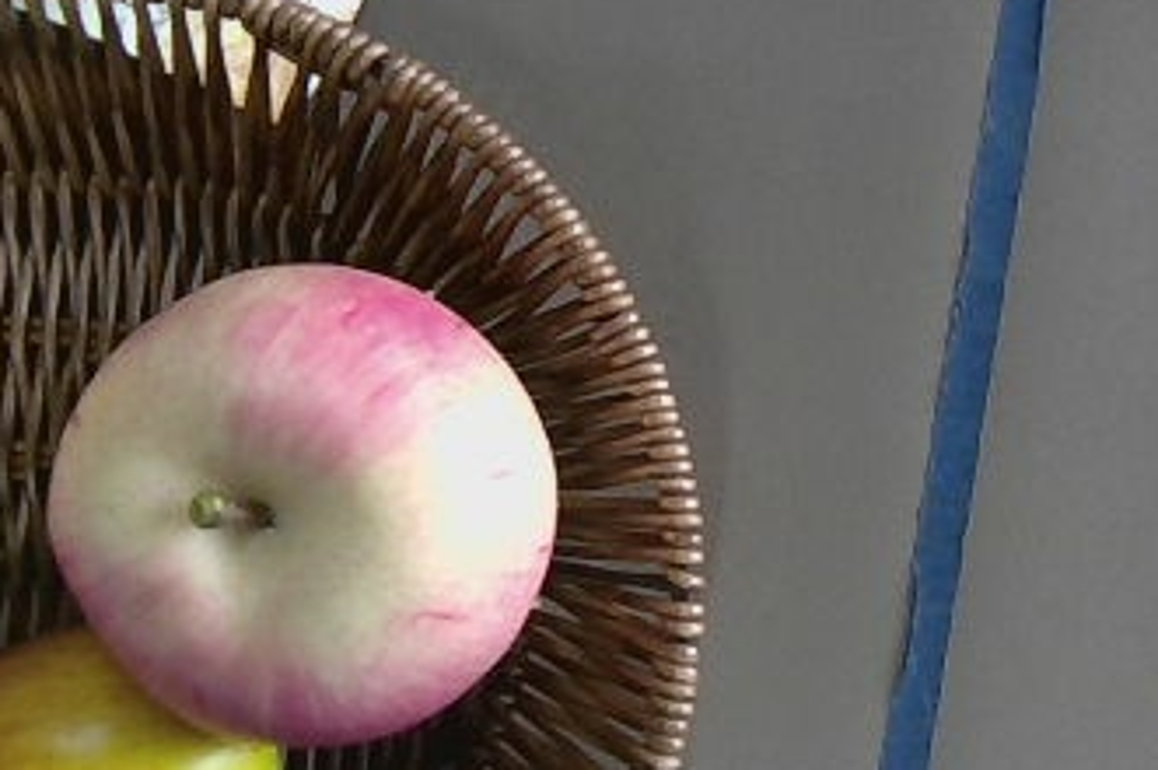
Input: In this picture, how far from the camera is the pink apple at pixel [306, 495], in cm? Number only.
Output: 25.2
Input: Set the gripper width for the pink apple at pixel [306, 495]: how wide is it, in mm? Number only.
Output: 79
